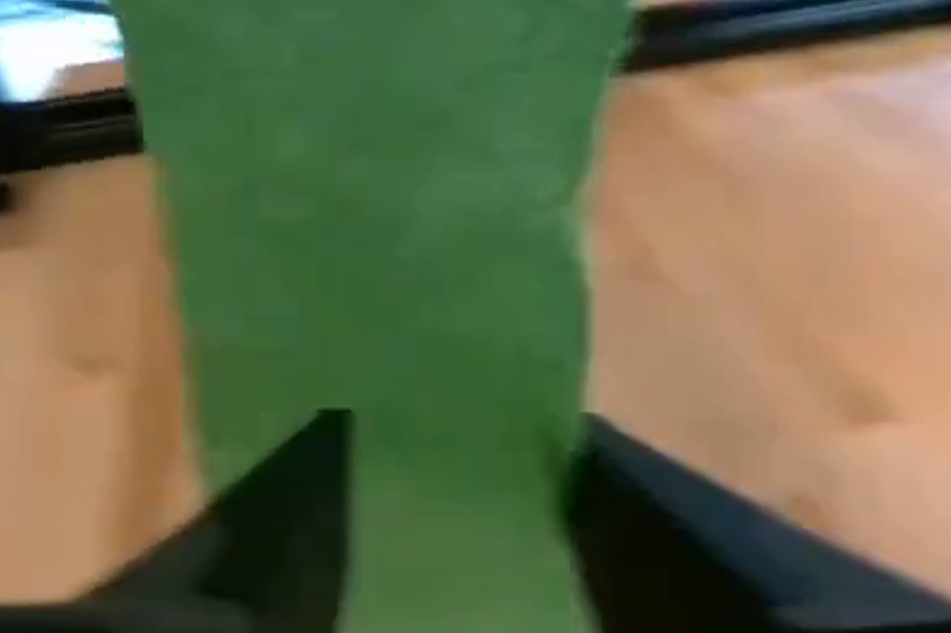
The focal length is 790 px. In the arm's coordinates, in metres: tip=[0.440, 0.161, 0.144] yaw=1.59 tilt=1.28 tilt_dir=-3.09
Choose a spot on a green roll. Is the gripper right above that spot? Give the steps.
Green roll: at (372, 13)
Going straight down, the gripper lands at: (466, 440)
Gap right in the image ≈ -0.008 m
Gap up in the image ≈ 0.013 m
Image right, in the arm's axes = (cos(yaw), sin(yaw)) = (cos(1.59), sin(1.59)) = (-0.019, 1.000)
Image up, in the arm's axes = (-sin(yaw), cos(yaw)) = (-1.000, -0.019)
Move = gap right × image right + gap up × image up = -0.008 × (-0.019, 1.000) + 0.013 × (-1.000, -0.019) = (-0.013, -0.008) m
Goal = tip + move = (0.440, 0.161) + (-0.013, -0.008) = (0.427, 0.153) m
Length of the move = √((-0.013)² + (-0.008)²) = 0.015 m
Lined up (within 0.02 m)? 0.015 < 0.02, so yes
